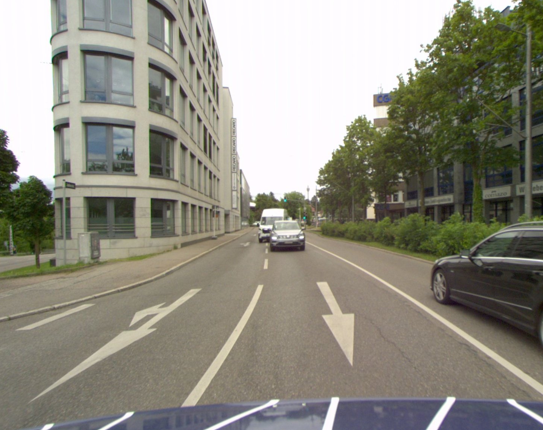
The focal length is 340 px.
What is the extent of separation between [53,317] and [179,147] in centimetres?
1508

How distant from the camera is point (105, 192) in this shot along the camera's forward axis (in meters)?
18.2

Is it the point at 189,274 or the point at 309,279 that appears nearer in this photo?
the point at 309,279

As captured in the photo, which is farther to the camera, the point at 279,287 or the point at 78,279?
the point at 78,279

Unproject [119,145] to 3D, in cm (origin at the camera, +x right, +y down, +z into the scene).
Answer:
(-902, -428, 2369)

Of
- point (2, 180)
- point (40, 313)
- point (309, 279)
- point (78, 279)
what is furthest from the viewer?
point (2, 180)

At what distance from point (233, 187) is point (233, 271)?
42.1 metres

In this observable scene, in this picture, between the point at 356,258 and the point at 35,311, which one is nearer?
the point at 35,311

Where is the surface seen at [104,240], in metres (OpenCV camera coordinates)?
(-7.64, 1.23, 18.13)

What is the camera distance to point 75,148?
18393 mm

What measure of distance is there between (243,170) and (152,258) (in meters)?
63.6

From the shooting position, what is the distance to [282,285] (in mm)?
8976

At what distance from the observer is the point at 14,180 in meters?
17.5

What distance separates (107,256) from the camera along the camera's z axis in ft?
59.7

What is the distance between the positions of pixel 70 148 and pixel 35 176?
21.7 ft

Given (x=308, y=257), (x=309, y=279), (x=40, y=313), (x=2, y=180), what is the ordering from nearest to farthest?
(x=40, y=313), (x=309, y=279), (x=308, y=257), (x=2, y=180)

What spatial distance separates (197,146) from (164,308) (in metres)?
20.7

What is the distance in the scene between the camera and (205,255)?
1753cm

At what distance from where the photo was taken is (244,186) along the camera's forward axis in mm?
79503

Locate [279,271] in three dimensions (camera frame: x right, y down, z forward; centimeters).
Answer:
(37, 187, 1134)

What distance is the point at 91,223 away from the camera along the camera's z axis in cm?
1847

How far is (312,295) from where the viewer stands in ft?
24.8

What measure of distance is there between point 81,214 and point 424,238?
16.1 meters
